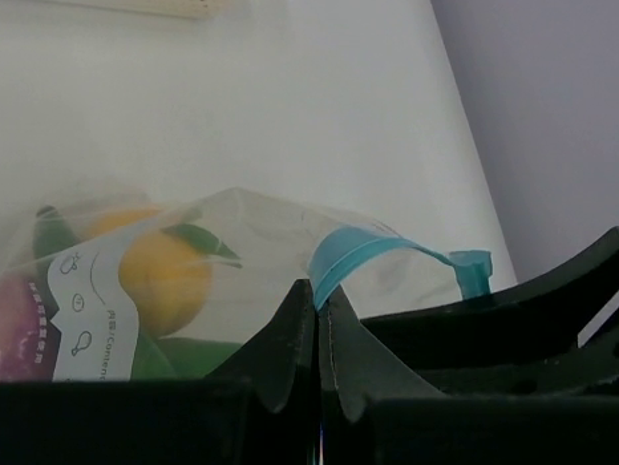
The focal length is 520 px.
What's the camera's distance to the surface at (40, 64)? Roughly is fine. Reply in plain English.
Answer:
In camera coordinates, the surface at (40, 64) has a depth of 14 inches.
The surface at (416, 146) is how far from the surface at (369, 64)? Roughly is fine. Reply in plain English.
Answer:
The distance of the surface at (369, 64) from the surface at (416, 146) is about 4 inches.
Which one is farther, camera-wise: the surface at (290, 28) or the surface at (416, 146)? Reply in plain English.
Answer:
From the camera's viewpoint, the farther of the surface at (290, 28) and the surface at (416, 146) is the surface at (416, 146).
